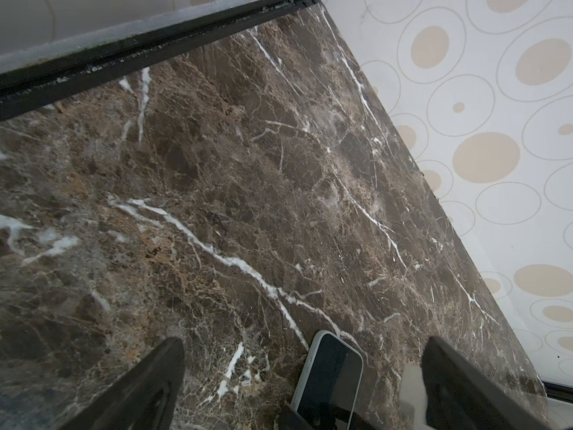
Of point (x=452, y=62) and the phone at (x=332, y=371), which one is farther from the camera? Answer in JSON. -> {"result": "point (x=452, y=62)"}
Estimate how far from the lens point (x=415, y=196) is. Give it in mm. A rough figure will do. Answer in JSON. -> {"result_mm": 446}
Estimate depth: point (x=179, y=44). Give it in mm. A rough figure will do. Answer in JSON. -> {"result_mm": 251}
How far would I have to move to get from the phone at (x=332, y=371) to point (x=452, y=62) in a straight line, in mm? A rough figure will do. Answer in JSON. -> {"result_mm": 477}
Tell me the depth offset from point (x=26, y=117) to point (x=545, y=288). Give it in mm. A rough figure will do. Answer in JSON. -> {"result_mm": 354}
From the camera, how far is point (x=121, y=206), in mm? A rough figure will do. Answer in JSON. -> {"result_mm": 190}
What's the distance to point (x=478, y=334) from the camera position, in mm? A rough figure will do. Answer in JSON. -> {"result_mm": 479}
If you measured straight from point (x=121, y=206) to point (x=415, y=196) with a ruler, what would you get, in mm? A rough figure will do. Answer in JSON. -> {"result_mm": 452}
